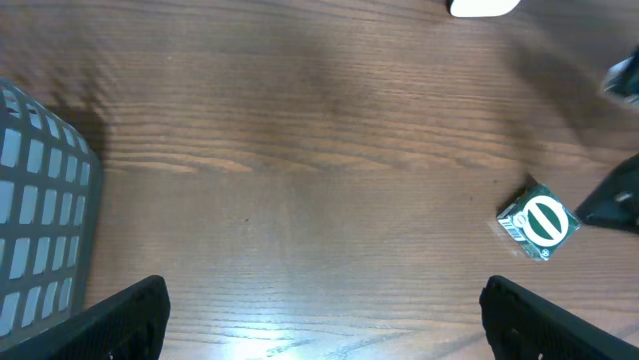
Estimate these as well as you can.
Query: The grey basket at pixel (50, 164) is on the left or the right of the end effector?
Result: left
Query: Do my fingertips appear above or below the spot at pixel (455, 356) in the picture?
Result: above
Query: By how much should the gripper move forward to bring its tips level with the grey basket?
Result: 157 mm
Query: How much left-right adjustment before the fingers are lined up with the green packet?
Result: right by 242 mm
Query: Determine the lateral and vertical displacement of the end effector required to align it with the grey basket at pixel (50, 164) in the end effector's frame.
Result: left by 210 mm / down by 25 mm
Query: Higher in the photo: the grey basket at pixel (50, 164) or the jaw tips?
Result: the grey basket at pixel (50, 164)
